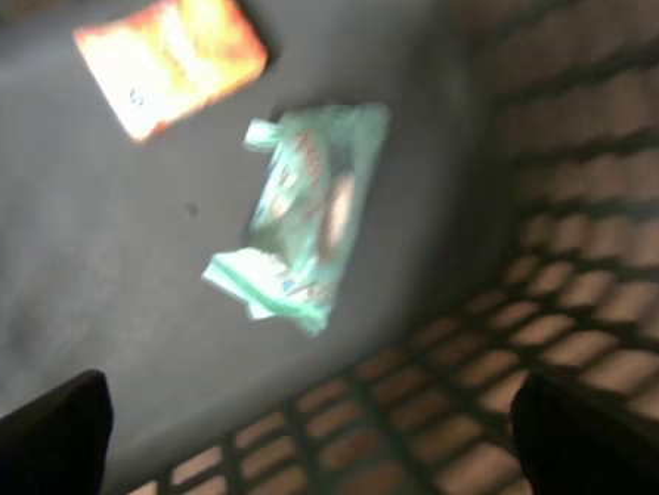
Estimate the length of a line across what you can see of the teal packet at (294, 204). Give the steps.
True span ≈ 12.5 cm
Endpoints: (260, 317), (325, 107)
Span in pixels = sqrt((325 - 260)^2 + (317 - 107)^2) = 220 px
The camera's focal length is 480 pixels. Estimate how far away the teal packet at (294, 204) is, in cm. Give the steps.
Distance from the camera = focal length * true span / span in pixels = 480 * 12.5 / 220 = 27.3 cm
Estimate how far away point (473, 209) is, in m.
0.297
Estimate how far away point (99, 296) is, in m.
0.255
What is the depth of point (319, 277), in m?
0.279
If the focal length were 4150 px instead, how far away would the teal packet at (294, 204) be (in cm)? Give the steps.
Distance from the camera = focal length * true span / span in pixels = 4150 * 12.5 / 220 = 235.8 cm
